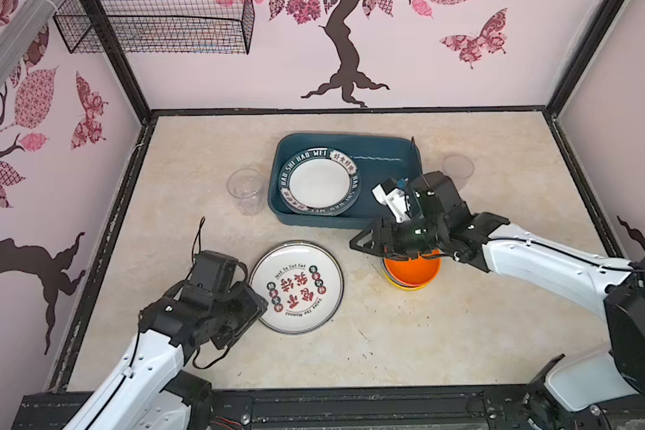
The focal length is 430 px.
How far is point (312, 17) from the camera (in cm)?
106.3
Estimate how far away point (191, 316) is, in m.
0.58
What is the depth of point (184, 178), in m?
1.10
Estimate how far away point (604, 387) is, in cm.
55.0
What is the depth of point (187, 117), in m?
1.26
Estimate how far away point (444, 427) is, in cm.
75.0
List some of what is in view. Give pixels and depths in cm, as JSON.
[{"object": "yellow plastic bowl", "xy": [403, 287], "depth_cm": 84.9}, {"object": "clear cup", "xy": [246, 184], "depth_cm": 104.7}, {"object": "black wire basket", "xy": [91, 19], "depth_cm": 99.6}]
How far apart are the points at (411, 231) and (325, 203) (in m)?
0.31
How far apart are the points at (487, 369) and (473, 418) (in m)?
0.09
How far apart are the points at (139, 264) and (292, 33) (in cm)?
65.4
